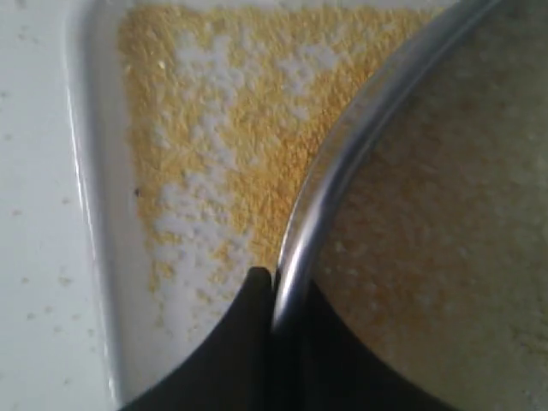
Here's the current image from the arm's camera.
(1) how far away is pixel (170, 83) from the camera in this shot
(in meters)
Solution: 0.152 meters
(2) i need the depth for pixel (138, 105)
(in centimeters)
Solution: 15.3 centimeters
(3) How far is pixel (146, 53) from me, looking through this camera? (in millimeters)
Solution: 150 millimeters
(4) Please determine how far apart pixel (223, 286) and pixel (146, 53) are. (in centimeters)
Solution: 9.2 centimeters
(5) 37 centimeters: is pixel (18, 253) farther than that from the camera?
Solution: nope
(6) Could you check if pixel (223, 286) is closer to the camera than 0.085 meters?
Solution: nope
